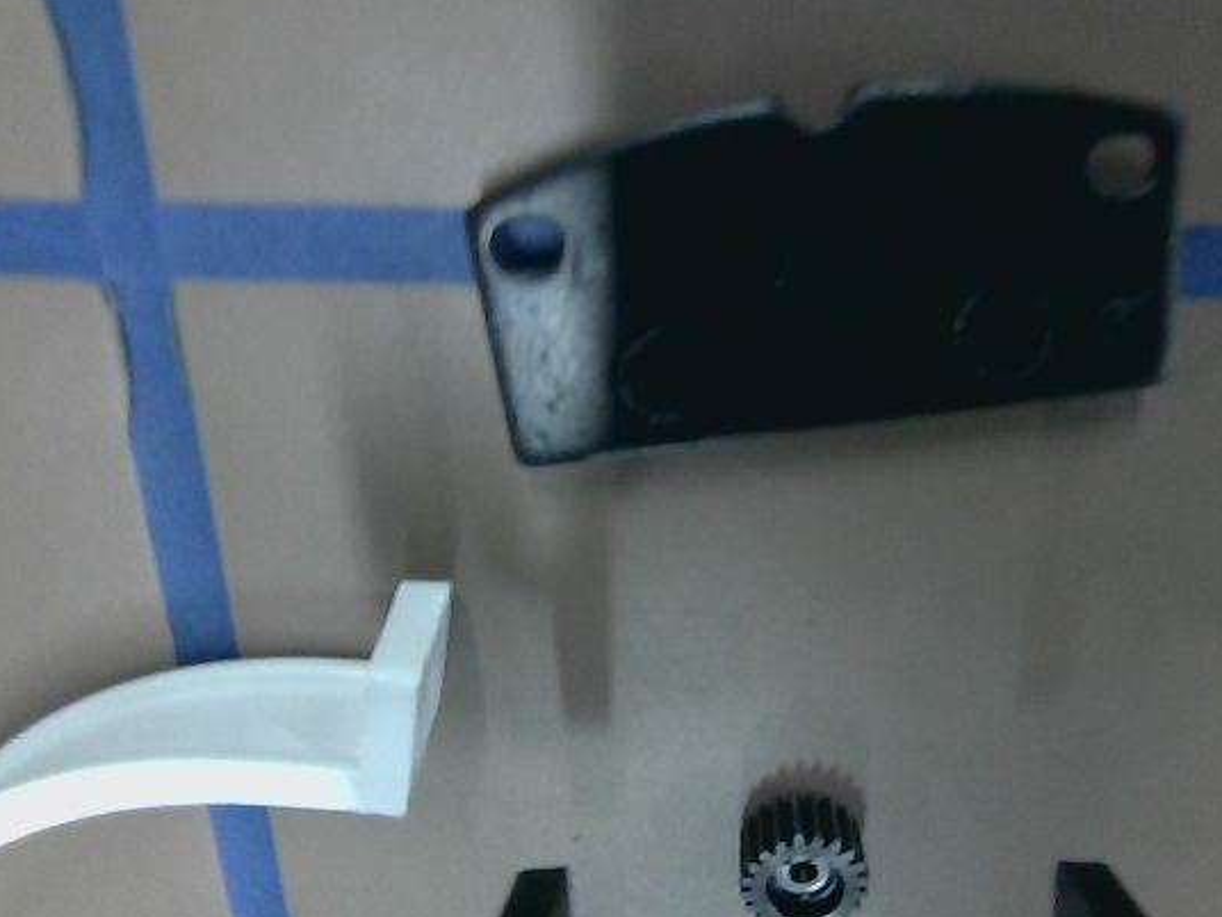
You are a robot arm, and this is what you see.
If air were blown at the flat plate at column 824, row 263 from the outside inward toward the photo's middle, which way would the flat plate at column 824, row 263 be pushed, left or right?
left
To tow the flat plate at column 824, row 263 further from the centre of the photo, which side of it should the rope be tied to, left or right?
right
